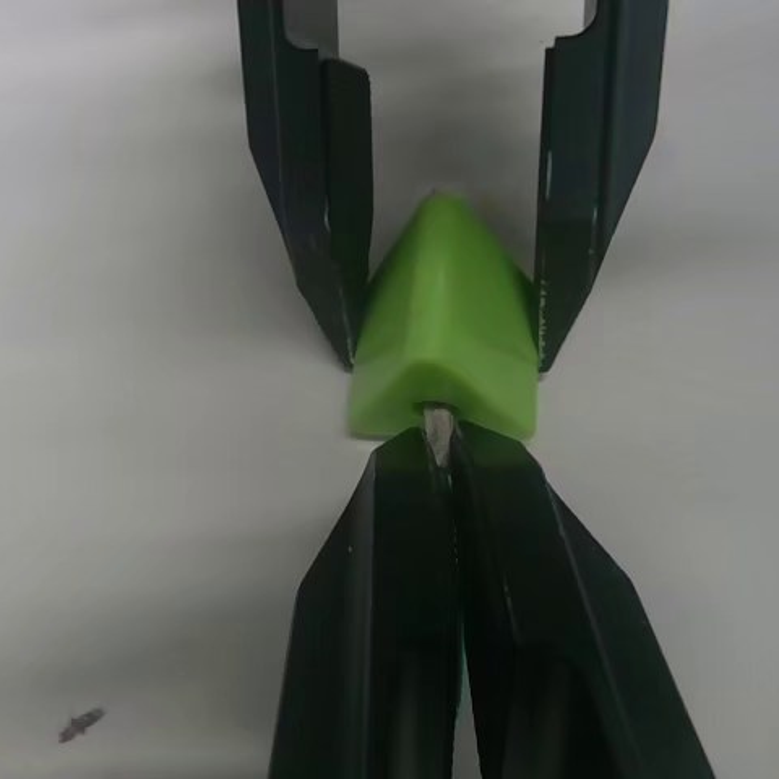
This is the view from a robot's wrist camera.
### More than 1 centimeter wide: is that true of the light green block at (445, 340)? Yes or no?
yes

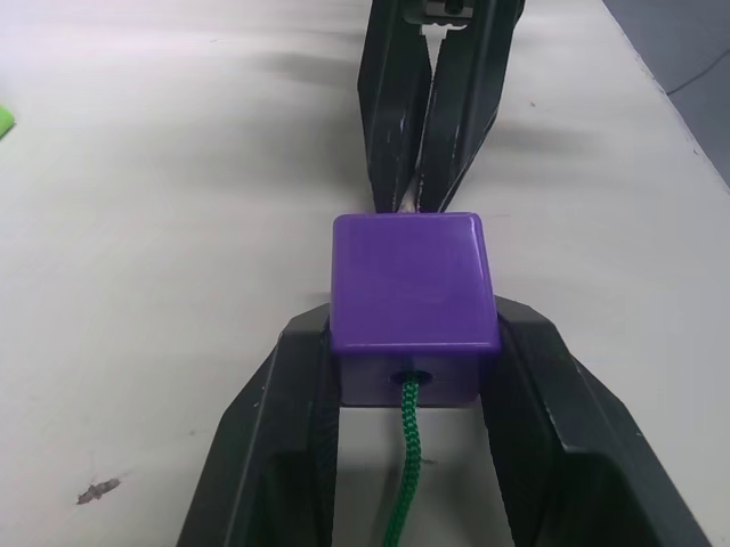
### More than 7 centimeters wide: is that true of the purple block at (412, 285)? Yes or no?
no

